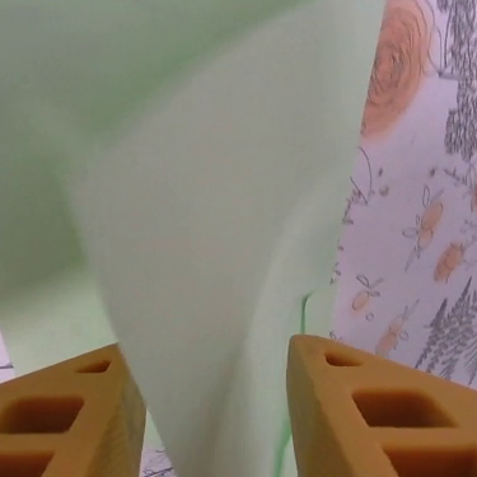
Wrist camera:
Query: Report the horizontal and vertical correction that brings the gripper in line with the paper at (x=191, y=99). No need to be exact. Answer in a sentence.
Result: For the TCP to aim directly at the paper at (x=191, y=99), the required in-plane correction is 0.01 metres to the left and 0.04 metres up.
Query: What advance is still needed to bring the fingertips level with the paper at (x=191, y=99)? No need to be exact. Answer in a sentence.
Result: Along the gripper's pointing direction, the paper at (x=191, y=99) lies ahead of the fingertips by 0.03 metres.
